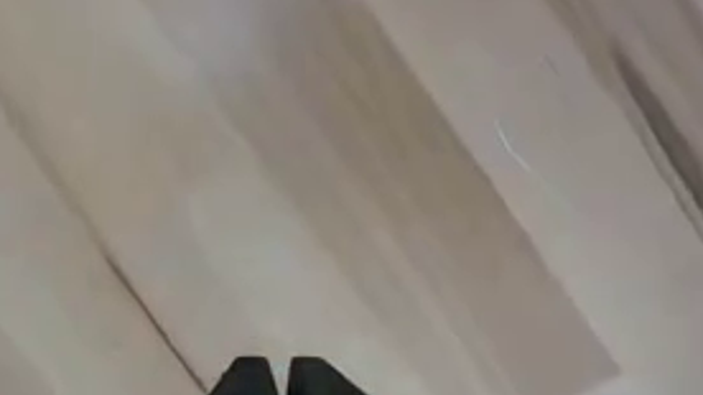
Could you tell me how far apart pixel (42, 393) and pixel (3, 383) really are? In cm, please.
1.2 cm.
depth of pixel (42, 393)
A: 32.9 cm
B: 22.6 cm
B
the depth at pixel (541, 375)?
A: 22.1 cm
B: 102.2 cm
C: 47.6 cm
D: 10.3 cm
A
From this vantage point, how far off is pixel (447, 258)?
A: 21.6 cm
B: 12.0 cm
C: 38.9 cm
A
